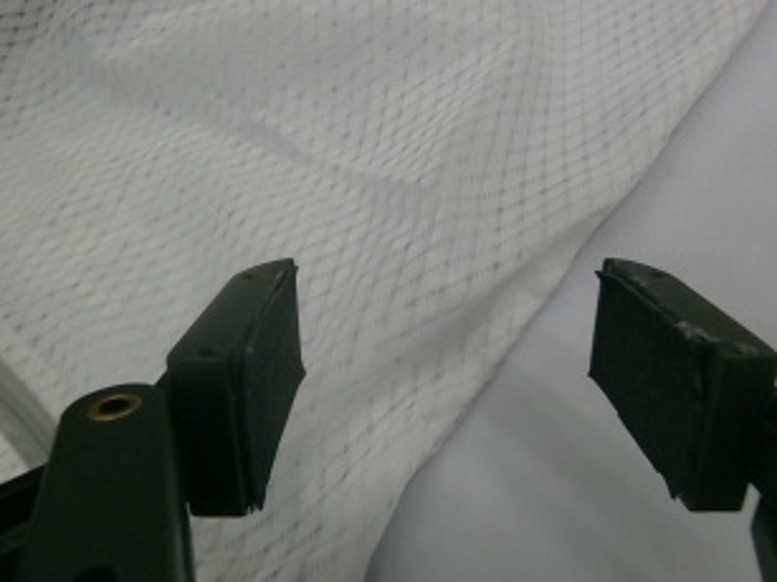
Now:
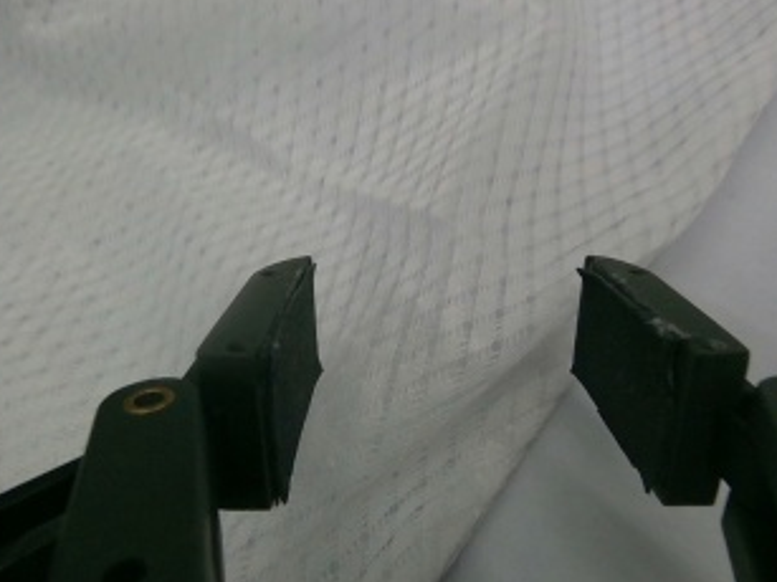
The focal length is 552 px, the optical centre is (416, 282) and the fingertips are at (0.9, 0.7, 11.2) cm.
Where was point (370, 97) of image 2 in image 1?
[376, 99]
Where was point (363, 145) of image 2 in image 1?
[370, 137]
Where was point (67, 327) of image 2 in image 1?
[134, 284]
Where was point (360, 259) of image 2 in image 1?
[367, 223]
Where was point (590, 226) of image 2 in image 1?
[548, 193]
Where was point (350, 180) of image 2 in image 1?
[359, 165]
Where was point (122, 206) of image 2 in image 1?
[176, 190]
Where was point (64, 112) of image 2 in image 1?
[126, 118]
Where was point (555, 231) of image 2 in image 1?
[520, 198]
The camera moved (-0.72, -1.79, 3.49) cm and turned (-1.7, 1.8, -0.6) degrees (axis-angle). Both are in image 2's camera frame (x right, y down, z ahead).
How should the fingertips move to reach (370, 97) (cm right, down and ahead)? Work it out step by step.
Same point in image 1: (376, 99)
Lens distortion: small
With the camera's turn undone = (376, 99) rotated by (1.7, -1.8, 0.6) degrees = (360, 80)
Shift in y = 80 - 97 = -17 px
Pixels from centre = 80 - 282 = -202 px
Depth = (focal length * move down - pixels from centre * move ahead) / shift = (552 * (-1.79) - (-202) * 3.49) / (-17) = (-988.08 - (-704.98)) / (-17) = -283.1 / (-17) = 16.7 cm
Right of the camera = (x - centre x) * depth / focal length = (370 - 416) * 16.7 / 552 = -1.4 cm
Down from the camera = (y - centre y) * depth / focal length = (97 - 282) * 16.7 / 552 = -5.6 cm
From the fingertips = (right, down, depth) - fingertips = (-1.4, -5.6, 16.7) - (0.9, 0.7, 11.2) = (-2.3, -6.3, 5.5) cm
Between the fingers? no
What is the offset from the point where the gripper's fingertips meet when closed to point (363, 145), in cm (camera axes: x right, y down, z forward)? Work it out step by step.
Same point in image 1: (370, 137)
Lens distortion: small
With the camera's turn undone = (370, 137) rotated by (1.7, -1.8, 0.6) degrees = (354, 118)
Shift in y = 118 - 145 = -27 px
Pixels from centre = 118 - 282 = -164 px
Depth = (focal length * move down - pixels from centre * move ahead) / shift = (552 * (-1.79) - (-164) * 3.49) / (-27) = (-988.08 - (-572.36)) / (-27) = -415.72 / (-27) = 15.4 cm
Right of the camera = (x - centre x) * depth / focal length = (363 - 416) * 15.4 / 552 = -1.5 cm
Down from the camera = (y - centre y) * depth / focal length = (145 - 282) * 15.4 / 552 = -3.8 cm
From the fingertips = (right, down, depth) - fingertips = (-1.5, -3.8, 15.4) - (0.9, 0.7, 11.2) = (-2.4, -4.5, 4.2) cm
Between the fingers? no
